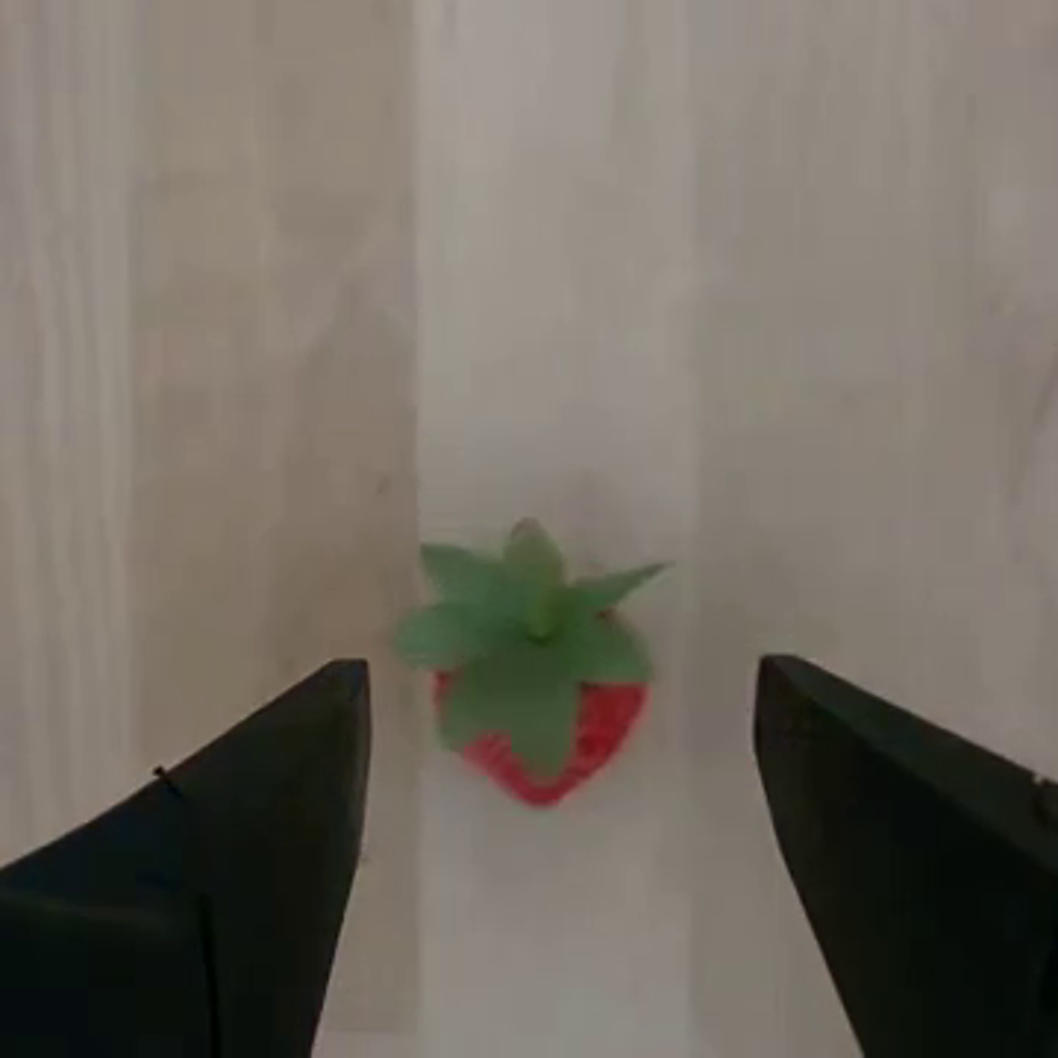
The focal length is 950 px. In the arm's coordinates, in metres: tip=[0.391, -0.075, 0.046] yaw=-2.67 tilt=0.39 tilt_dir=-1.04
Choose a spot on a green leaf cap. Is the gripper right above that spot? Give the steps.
Green leaf cap: pixel (530, 683)
Going straight down, the gripper lands at: (543, 665)
Error right in the picture ≈ -0.001 m
Error up in the picture ≈ -0.003 m
Picture right, in the arm's axes = (cos(yaw), sin(yaw)) = (cos(-2.67), sin(-2.67)) = (-0.891, -0.454)
Picture up, in the arm's axes = (-sin(yaw), cos(yaw)) = (0.454, -0.891)
Move = error right × picture right + error up × picture up = -0.001 × (-0.891, -0.454) + (-0.003) × (0.454, -0.891) = (0.000, 0.003) m
Goal = tip + move = (0.391, -0.075) + (0.000, 0.003) = (0.391, -0.072) m
Distance to move = √(0.000² + 0.003²) = 0.003 m
Lined up (within 0.02 m)? 0.003 < 0.02, so yes
